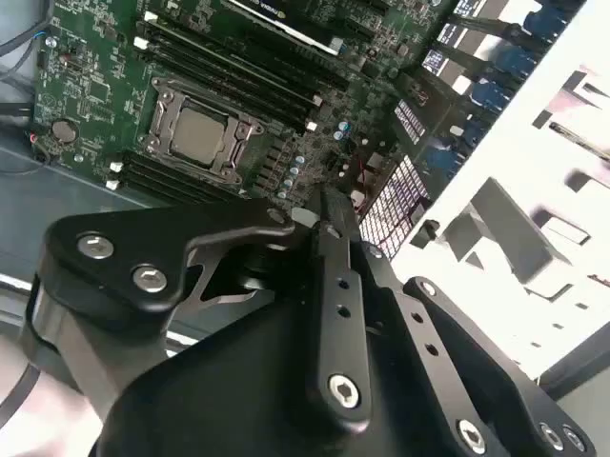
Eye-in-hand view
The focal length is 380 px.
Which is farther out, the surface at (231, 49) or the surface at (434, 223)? surface at (231, 49)
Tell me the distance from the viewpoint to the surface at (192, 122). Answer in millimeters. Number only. 332
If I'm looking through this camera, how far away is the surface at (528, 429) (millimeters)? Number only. 79
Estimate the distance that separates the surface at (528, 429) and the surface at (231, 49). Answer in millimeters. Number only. 310
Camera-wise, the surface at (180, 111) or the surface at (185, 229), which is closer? surface at (185, 229)
